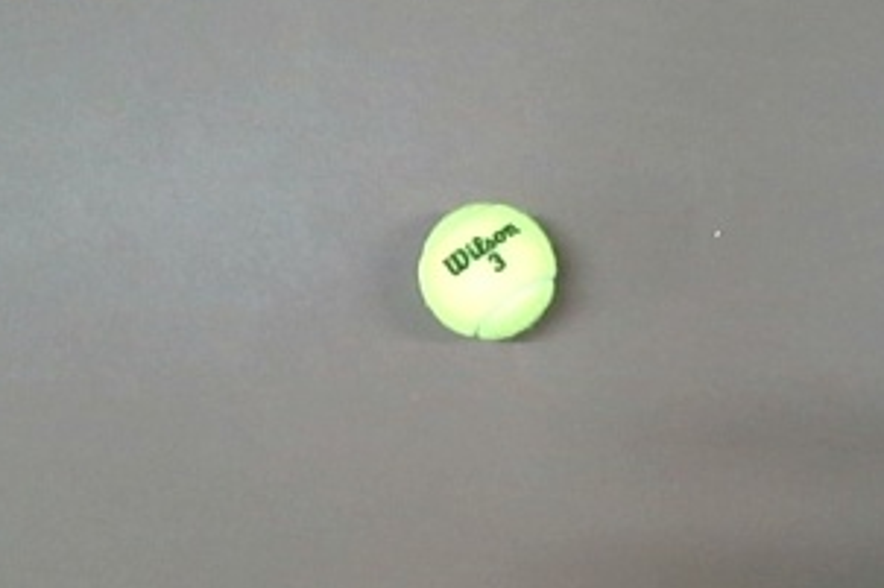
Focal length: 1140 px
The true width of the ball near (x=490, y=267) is seven centimetres.
